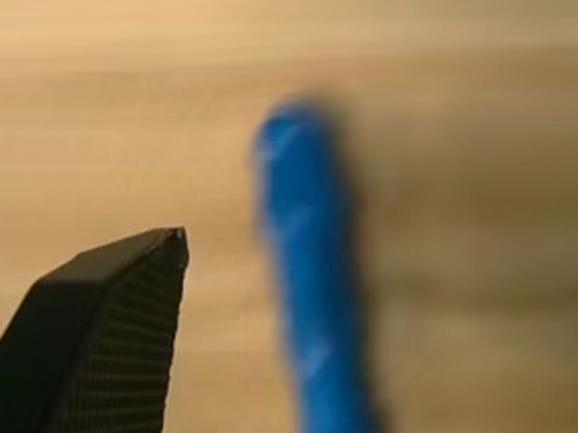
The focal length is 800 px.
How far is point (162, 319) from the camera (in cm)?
9.3
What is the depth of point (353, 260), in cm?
19.4
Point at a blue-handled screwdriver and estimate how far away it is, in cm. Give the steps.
Location: (309, 214)
Endpoints: (294, 385), (364, 374)
Apparent size = √((364 − 294)² + (385 − 374)²) = 71 px
Actual size ≈ 1.6 cm
Distance = focal length × actual size / apparent size = 800 × 1.6 / 71 = 18.0 cm
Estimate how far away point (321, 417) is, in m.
0.170
